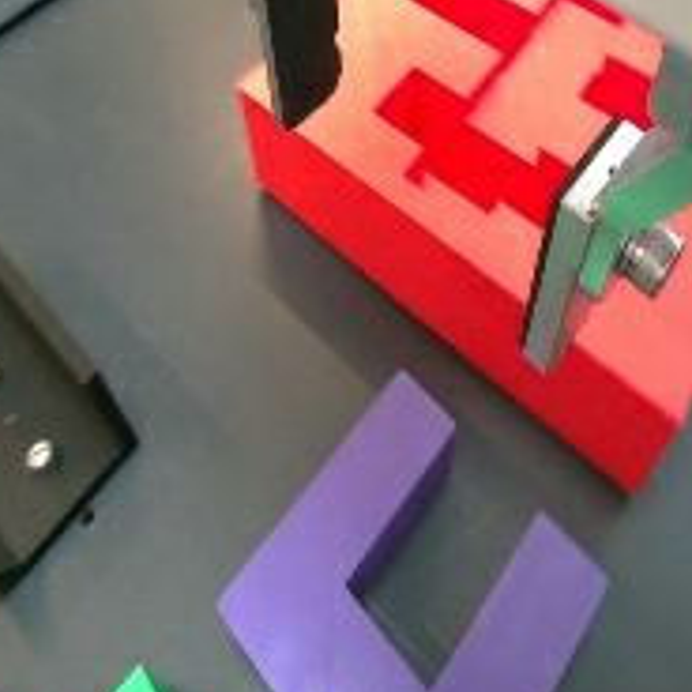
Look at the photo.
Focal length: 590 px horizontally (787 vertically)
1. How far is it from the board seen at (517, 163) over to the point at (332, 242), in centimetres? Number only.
9.9
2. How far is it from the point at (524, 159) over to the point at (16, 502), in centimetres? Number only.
25.4
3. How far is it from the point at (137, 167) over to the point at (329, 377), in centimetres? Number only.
16.1
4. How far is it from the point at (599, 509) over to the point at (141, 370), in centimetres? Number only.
21.6
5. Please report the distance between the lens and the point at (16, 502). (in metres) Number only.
0.259
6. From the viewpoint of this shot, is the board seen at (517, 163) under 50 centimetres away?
Yes
